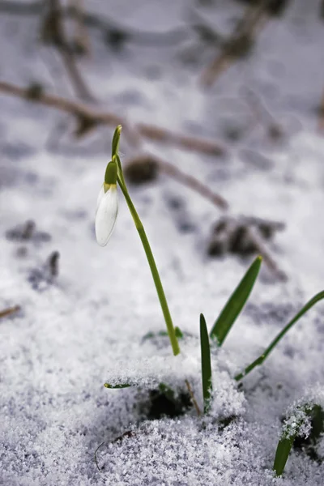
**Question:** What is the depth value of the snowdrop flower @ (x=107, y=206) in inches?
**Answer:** 8.0

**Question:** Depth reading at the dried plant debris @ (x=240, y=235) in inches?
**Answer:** 12.2

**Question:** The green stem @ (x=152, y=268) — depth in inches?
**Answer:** 8.4

